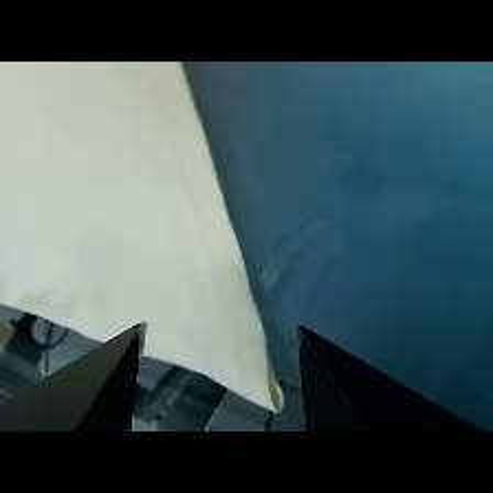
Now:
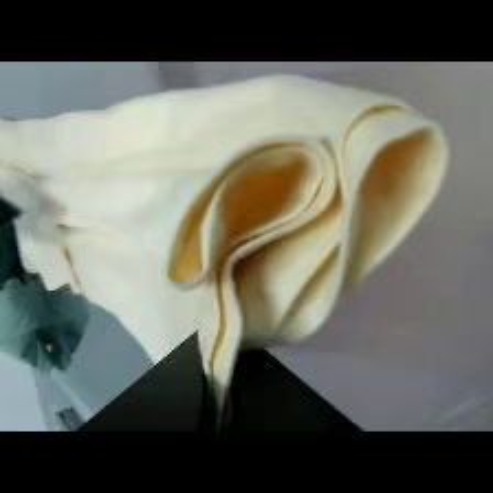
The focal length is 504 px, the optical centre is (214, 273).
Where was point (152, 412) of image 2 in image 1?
on the gripper
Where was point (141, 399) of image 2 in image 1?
on the gripper
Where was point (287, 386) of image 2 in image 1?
on the gripper
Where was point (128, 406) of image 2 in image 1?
on the gripper
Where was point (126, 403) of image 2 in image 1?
on the gripper
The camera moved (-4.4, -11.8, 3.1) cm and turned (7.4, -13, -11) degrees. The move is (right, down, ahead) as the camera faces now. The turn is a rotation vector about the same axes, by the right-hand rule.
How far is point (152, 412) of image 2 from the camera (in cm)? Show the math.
In image 1: it moves with the camera, so can't triangulate
Estimated depth ≈ 12.9 cm
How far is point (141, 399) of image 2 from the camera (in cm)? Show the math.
In image 1: it moves with the camera, so can't triangulate
Estimated depth ≈ 13.6 cm
